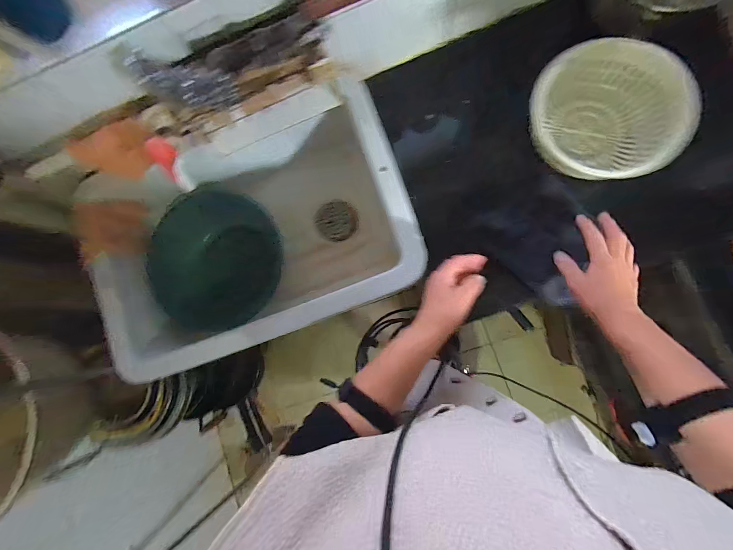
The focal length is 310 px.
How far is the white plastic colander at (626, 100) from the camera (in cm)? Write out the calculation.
Opposite edges: (529, 107), (702, 107)
Real size ≈ 28.0 cm
Apparent size = 702 - 529 = 173 px
Depth = focal length · real size / apparent size = 310 · 28.0 / 173 = 50.2 cm
